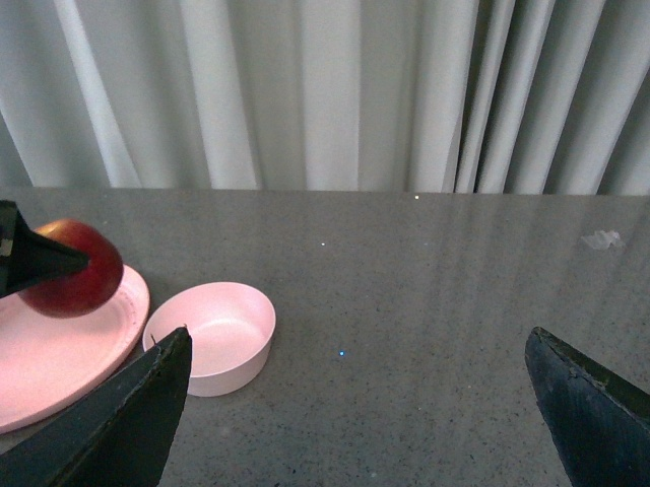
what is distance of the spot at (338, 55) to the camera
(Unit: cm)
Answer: approx. 59.0 cm
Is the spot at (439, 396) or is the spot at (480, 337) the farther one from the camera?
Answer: the spot at (480, 337)
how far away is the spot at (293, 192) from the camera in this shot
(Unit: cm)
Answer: approx. 73.1 cm
